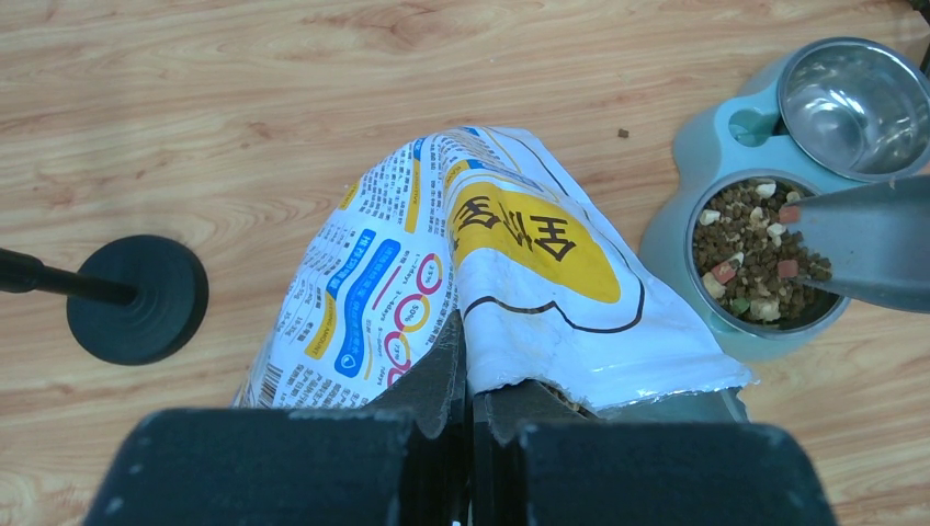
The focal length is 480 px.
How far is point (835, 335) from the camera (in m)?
0.397
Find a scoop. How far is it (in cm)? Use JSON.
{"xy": [863, 224], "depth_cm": 30.4}
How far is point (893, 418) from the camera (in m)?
0.384
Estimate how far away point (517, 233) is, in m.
0.150
